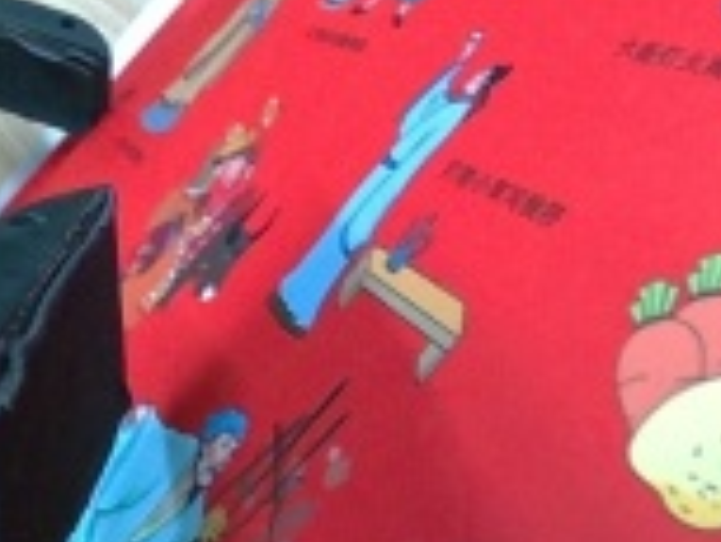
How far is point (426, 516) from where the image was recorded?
7.3 centimetres

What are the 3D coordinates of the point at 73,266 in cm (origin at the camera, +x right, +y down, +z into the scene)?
(-2.4, 0.0, 8.4)

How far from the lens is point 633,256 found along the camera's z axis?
72 millimetres

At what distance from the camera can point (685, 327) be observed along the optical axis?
66mm

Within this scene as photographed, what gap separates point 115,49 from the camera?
25.7 cm

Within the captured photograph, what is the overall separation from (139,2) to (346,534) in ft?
0.71

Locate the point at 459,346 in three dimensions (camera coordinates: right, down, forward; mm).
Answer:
(8, 6, 81)

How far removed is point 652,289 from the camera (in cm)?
7.0

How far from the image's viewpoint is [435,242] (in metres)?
0.09

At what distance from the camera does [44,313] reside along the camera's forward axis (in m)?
0.08

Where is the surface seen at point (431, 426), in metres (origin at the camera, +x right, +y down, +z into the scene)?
(0.005, 0.011, 0.077)

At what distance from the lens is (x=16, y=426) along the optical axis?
0.07 metres

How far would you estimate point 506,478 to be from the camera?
70 mm

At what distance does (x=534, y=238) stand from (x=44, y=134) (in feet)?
0.66
